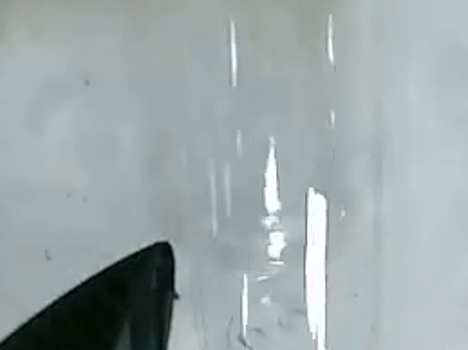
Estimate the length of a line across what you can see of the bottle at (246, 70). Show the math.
Real size ≈ 4.5 cm
Endpoints: (171, 70), (379, 72)
Size in the image = √((379 - 171)² + (72 - 70)²) = 208 px
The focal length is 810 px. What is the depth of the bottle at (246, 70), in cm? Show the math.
Distance from the camera = focal length · real size / size in the image = 810 · 4.5 / 208 = 17.5 cm
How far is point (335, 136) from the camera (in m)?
0.18
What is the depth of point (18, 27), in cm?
17.0
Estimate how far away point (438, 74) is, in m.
0.18
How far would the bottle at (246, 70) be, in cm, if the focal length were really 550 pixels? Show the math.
Distance from the camera = focal length · real size / size in the image = 550 · 4.5 / 208 = 11.9 cm
